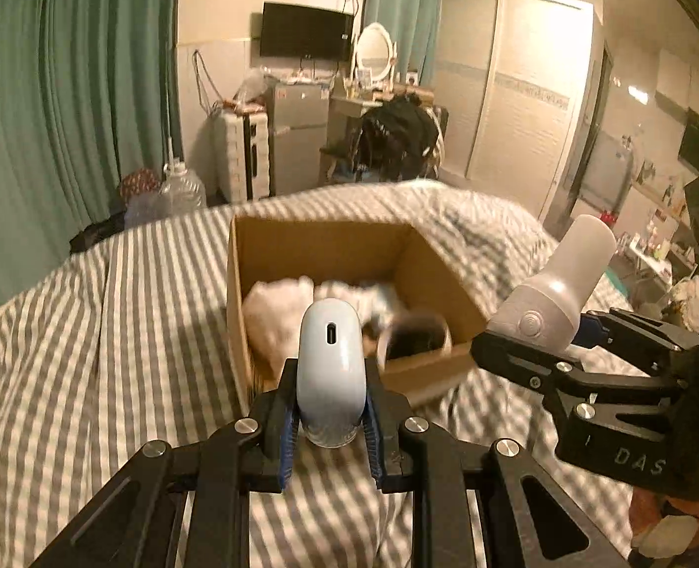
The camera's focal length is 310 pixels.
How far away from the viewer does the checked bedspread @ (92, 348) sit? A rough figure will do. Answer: 0.2 m.
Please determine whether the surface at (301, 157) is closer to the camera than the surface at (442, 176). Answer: Yes.
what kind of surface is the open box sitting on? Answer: bed with a checked cover
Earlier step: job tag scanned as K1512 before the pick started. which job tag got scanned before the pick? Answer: The job tag scanned was K1512.
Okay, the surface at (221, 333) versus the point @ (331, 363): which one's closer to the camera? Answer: The point @ (331, 363).
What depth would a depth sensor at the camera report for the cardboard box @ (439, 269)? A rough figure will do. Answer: 0.3 m.
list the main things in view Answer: open box, grippers, suitcase, TV, mirror, curtains
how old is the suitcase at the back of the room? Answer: Can't tell the suitcase's age from a photo.
